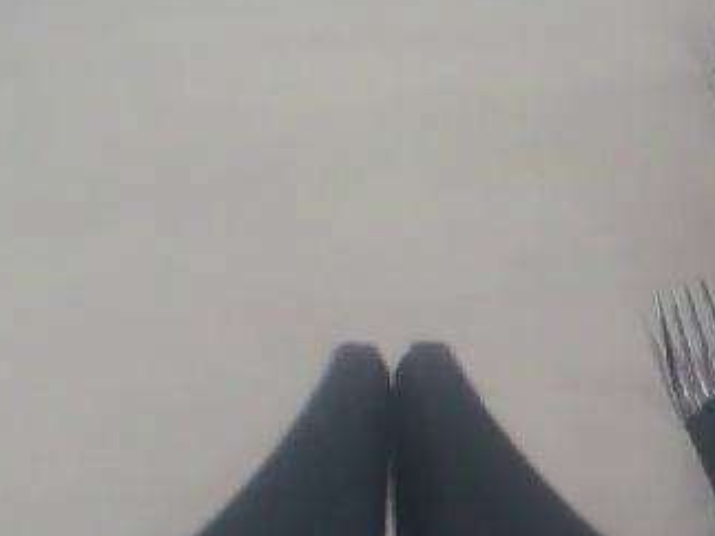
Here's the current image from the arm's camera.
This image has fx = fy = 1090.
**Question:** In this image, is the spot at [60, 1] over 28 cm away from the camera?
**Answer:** yes

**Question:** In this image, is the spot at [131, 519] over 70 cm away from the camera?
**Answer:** no

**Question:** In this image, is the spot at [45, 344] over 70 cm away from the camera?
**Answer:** no

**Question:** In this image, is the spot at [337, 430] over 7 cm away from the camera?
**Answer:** yes

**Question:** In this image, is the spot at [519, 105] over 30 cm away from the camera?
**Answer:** yes

